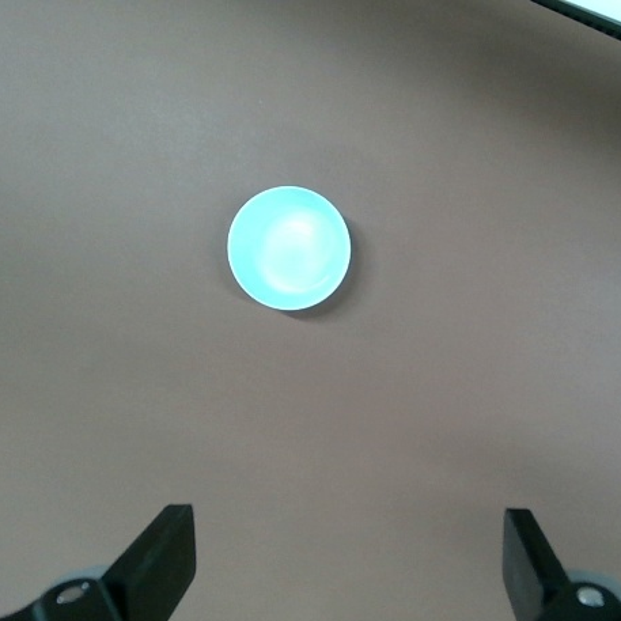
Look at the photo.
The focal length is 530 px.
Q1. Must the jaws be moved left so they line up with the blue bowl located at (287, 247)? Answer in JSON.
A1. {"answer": true}

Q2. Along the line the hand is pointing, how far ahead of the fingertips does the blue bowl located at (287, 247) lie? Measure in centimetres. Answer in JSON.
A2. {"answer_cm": 39.9}

